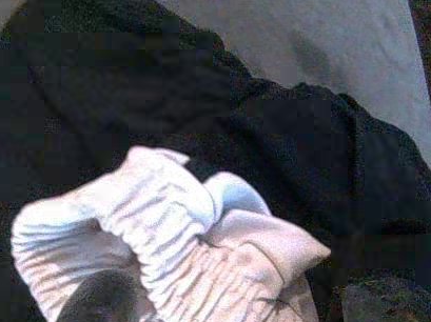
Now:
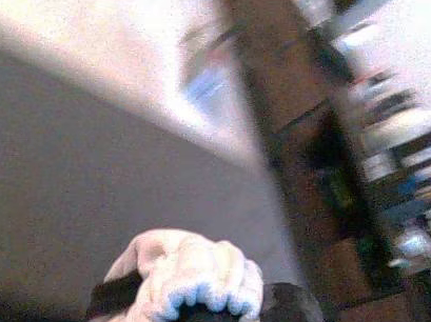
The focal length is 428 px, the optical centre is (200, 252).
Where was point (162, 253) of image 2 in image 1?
moved
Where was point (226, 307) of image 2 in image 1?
moved
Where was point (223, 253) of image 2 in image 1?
moved
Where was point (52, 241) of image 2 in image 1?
out of view
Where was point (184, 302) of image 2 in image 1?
moved
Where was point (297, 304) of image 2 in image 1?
on the gripper
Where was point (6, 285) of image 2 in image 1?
out of view
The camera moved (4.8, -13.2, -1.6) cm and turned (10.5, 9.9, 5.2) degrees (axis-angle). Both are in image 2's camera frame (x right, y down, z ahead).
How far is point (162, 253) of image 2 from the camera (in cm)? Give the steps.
Same point in image 1: it moved, so can't triangulate
Depth ≈ 9.3 cm
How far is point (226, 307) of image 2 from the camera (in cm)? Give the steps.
Same point in image 1: it moved, so can't triangulate
Depth ≈ 7.8 cm
